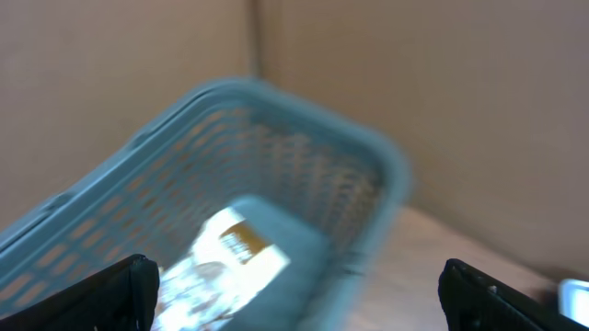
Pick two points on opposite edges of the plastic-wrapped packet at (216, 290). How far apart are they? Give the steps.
Real span ≈ 12.5 cm
Edge pixels: (184, 258), (236, 310)
Span in pixels = √((236 - 184)² + (310 - 258)²) = 74 px
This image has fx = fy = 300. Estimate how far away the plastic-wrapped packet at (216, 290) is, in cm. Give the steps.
Depth = focal length × real span / span in pixels = 300 × 12.5 / 74 = 50.7 cm
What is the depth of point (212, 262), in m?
0.51
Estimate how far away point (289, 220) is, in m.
0.57
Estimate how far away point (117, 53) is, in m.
0.44
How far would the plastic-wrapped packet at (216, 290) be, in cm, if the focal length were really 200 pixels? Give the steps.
Depth = focal length × real span / span in pixels = 200 × 12.5 / 74 = 33.8 cm
